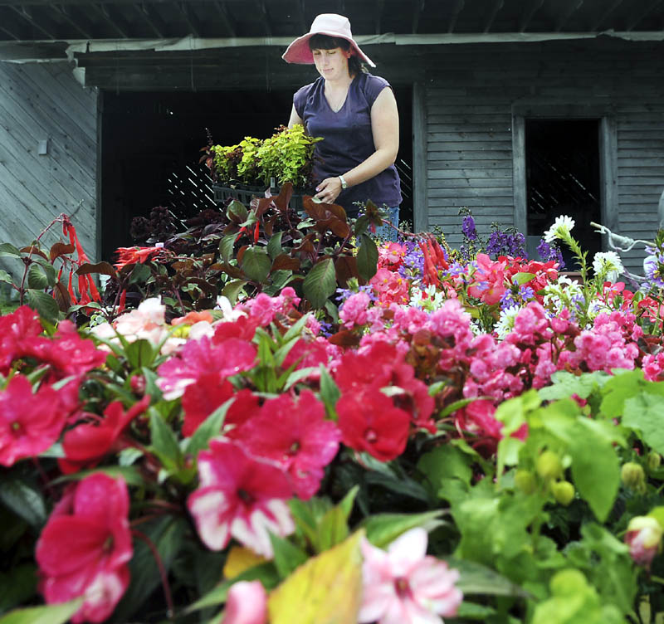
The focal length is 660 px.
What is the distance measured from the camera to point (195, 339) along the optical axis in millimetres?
693

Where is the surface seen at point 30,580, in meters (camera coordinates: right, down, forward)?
(-0.24, 0.21, 0.52)

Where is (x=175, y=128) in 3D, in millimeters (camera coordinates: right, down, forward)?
(-2400, -2820, 10055)

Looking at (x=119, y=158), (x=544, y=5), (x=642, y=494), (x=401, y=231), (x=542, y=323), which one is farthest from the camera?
(x=119, y=158)

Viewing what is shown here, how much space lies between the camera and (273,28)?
21.9 ft

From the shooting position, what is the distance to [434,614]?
0.45 meters

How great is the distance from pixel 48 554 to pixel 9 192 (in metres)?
7.63

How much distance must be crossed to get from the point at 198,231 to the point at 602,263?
3.16 ft

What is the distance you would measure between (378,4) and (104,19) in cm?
269

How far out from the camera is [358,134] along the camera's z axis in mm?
2775

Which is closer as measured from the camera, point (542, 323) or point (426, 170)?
point (542, 323)

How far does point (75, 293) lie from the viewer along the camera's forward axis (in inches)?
79.6

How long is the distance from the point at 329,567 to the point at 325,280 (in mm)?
764

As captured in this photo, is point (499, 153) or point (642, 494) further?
point (499, 153)

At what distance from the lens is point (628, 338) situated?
120cm

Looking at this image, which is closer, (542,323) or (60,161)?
(542,323)

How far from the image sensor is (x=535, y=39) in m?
6.78

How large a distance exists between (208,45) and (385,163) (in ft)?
16.7

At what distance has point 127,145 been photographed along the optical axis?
33.0ft

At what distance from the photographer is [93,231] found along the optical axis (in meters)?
7.04

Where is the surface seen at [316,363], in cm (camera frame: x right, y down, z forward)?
(-2, 6, 74)

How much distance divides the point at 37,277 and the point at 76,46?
676cm

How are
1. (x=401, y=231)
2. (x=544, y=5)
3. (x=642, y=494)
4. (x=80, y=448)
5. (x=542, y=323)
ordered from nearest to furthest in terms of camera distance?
1. (x=80, y=448)
2. (x=642, y=494)
3. (x=542, y=323)
4. (x=401, y=231)
5. (x=544, y=5)
